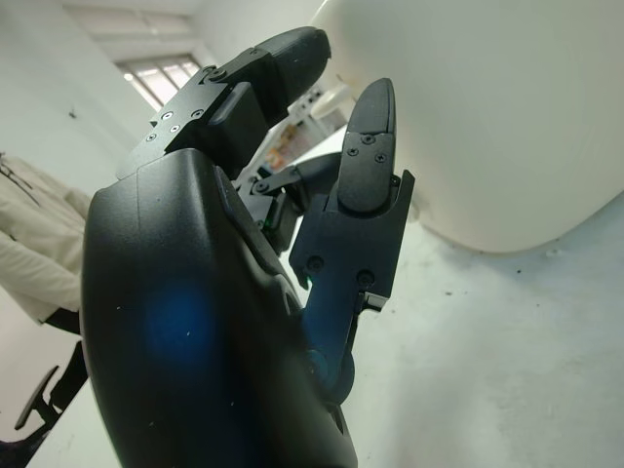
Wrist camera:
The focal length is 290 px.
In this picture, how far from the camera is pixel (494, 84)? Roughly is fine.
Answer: 5 inches.
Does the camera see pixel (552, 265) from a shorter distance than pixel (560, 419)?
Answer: No.
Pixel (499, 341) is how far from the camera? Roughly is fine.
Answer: 5 inches.
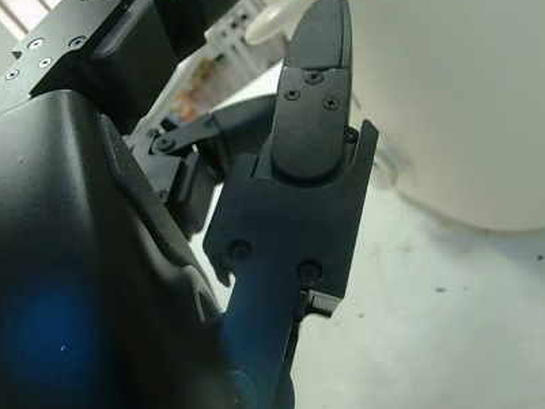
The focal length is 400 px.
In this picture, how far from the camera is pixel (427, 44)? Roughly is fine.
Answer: 5 inches.
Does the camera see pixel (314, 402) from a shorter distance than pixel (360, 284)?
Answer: Yes.
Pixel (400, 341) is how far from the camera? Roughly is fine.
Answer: 7 inches.
